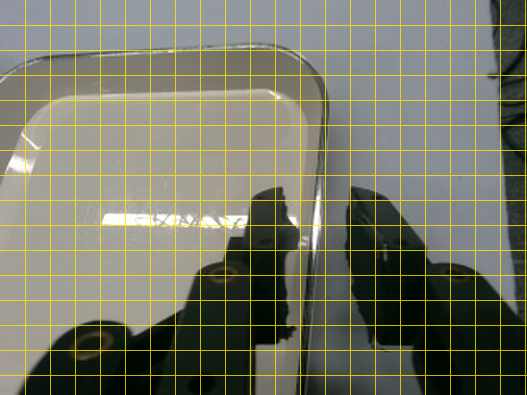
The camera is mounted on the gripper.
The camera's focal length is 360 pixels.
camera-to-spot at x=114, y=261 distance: 5 inches
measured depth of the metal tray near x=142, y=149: 6 inches
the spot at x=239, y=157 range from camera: 5 inches
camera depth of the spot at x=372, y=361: 4 inches
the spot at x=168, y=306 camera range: 5 inches
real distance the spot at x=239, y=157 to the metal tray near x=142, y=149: 2 inches
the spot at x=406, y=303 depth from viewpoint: 3 inches
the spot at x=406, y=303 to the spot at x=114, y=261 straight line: 4 inches
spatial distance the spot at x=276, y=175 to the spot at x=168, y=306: 2 inches
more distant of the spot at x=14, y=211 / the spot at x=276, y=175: The spot at x=14, y=211
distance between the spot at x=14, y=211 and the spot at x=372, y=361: 6 inches
